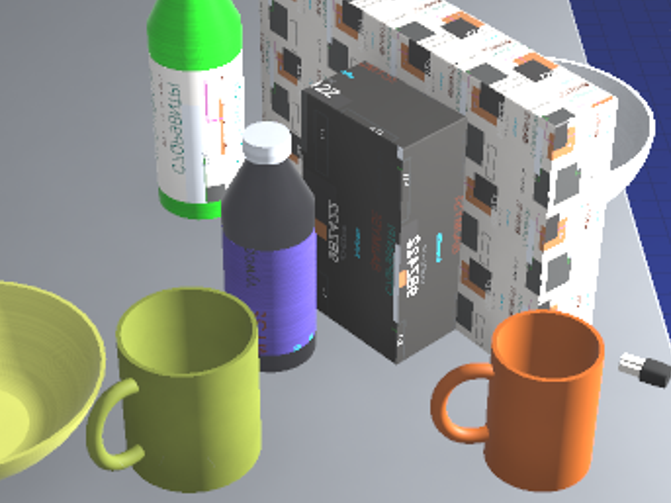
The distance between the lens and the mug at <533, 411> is 100.6 centimeters.
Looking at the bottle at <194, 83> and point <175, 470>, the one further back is the bottle at <194, 83>.
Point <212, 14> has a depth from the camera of 118.2 centimeters.
